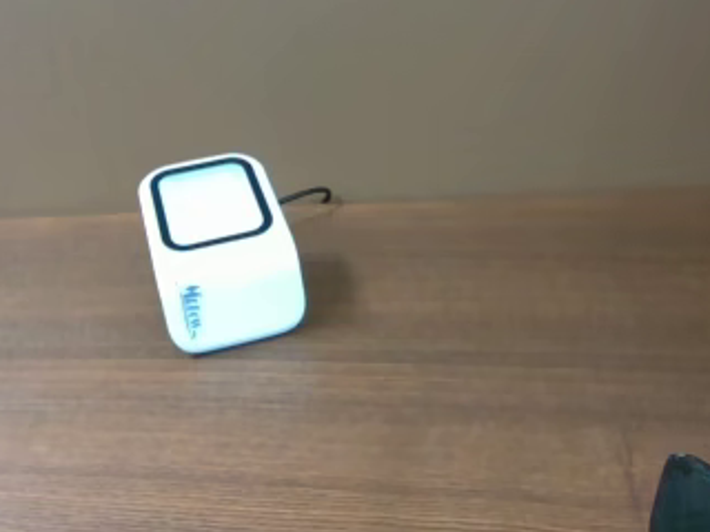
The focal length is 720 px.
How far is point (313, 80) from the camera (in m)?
0.597
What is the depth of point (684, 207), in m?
0.555
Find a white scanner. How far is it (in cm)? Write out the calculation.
Position in the image: (216, 227)
Opposite edges: (154, 265), (291, 237)
Apparent size = √((291 - 154)² + (265 - 237)²) = 140 px
Real size ≈ 8.6 cm
Depth = focal length × real size / apparent size = 720 × 8.6 / 140 = 44.2 cm
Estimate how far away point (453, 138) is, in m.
0.602
